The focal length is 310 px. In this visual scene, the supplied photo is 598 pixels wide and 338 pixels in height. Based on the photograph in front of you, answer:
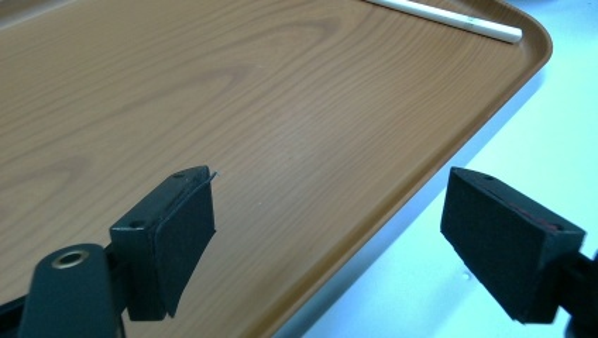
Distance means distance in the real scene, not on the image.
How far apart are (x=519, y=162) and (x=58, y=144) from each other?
0.808ft

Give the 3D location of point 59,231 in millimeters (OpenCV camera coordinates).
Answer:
(-109, 28, 138)

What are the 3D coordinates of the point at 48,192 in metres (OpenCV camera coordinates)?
(-0.121, 0.011, 0.147)

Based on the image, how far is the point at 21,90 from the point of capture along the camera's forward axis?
0.577 ft

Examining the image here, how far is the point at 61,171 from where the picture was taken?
152mm

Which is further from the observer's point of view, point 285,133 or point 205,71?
point 205,71

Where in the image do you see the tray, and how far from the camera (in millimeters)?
(282, 106), 176 millimeters

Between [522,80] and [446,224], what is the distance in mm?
132

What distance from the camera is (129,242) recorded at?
0.06 m

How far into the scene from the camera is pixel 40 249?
13.4 centimetres

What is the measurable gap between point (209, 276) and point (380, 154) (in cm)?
10.3

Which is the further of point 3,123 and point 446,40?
point 446,40

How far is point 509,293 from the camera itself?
2.89 inches

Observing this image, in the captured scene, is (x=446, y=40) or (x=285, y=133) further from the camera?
(x=446, y=40)

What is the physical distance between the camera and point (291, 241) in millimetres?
139

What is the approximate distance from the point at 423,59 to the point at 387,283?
0.14 metres

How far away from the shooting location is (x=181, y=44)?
0.20 m

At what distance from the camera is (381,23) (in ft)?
0.70
